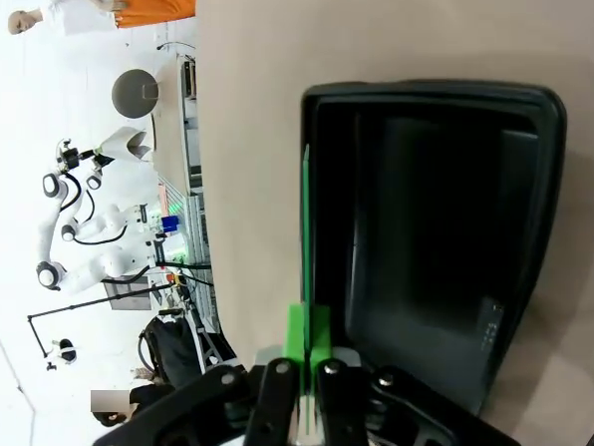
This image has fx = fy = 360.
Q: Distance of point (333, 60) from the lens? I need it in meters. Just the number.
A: 0.209
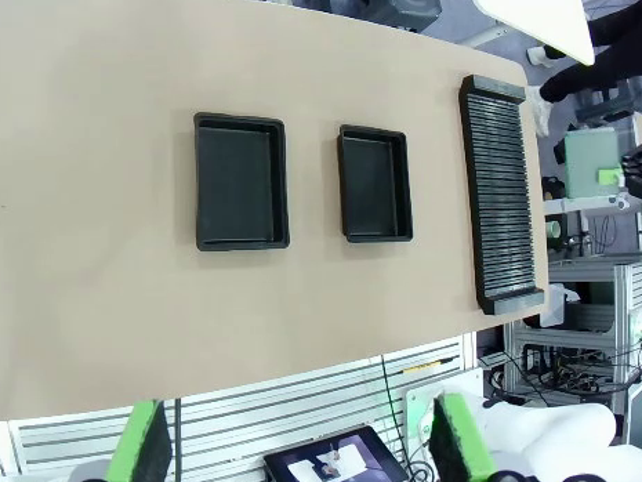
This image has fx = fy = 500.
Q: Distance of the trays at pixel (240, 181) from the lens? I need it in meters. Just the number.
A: 0.714
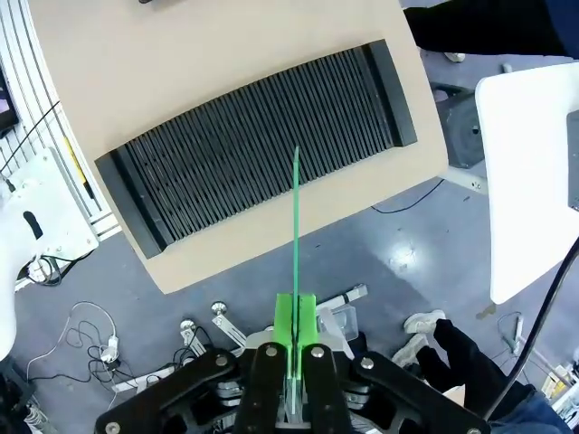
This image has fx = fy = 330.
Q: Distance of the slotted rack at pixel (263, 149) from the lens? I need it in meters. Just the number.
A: 0.484
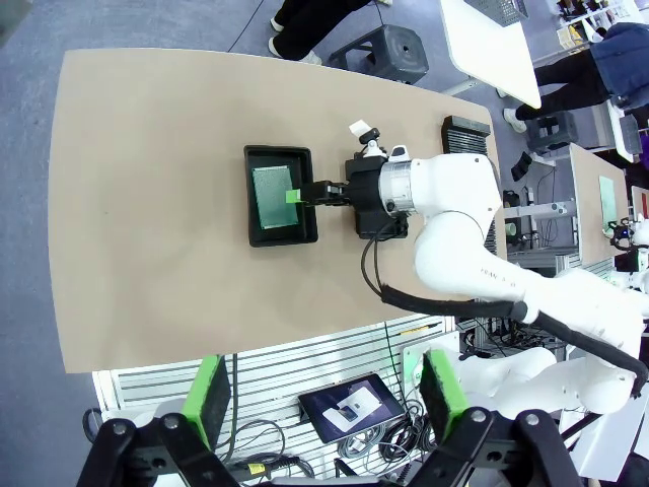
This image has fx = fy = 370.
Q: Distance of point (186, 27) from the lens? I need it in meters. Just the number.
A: 1.406
